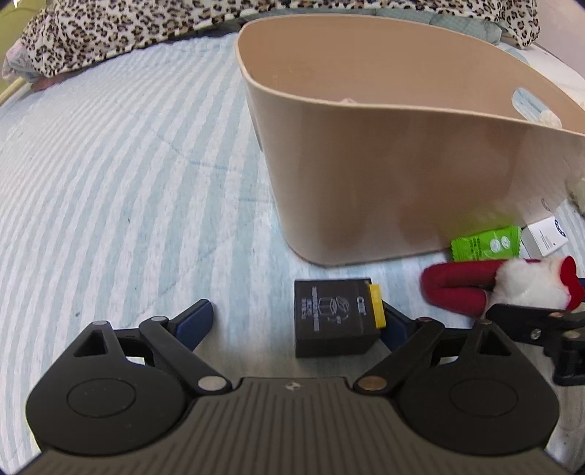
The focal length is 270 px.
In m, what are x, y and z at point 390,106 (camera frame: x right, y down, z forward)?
(0.029, -0.040, 0.073)

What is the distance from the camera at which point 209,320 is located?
0.14m

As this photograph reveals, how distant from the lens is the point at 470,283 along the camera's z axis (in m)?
0.13

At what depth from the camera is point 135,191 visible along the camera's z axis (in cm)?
20.1

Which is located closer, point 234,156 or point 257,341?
point 257,341

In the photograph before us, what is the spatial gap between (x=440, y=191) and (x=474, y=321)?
97 mm

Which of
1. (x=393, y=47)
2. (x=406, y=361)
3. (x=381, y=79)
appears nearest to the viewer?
(x=406, y=361)

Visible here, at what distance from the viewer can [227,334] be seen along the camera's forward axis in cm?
14.4

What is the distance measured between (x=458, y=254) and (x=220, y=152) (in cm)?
20.4

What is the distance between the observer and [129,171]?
21.4cm

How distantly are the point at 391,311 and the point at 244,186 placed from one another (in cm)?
14.0

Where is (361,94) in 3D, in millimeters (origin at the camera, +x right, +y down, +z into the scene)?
(72, -154, 257)

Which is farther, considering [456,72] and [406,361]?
[456,72]

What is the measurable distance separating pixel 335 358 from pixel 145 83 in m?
0.44

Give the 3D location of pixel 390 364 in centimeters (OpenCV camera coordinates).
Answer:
(2.7, 3.6, 6.8)

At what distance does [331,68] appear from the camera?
23.1 cm

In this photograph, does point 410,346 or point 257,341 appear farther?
point 257,341

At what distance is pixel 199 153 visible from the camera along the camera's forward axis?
226 mm

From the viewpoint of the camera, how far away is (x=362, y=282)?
125 mm

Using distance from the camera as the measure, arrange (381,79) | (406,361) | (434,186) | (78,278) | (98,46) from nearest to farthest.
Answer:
(406,361) < (434,186) < (78,278) < (381,79) < (98,46)

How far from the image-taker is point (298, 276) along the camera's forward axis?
0.542 ft

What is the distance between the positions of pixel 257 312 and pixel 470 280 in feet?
0.41

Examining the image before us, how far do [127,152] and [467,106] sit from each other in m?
0.40
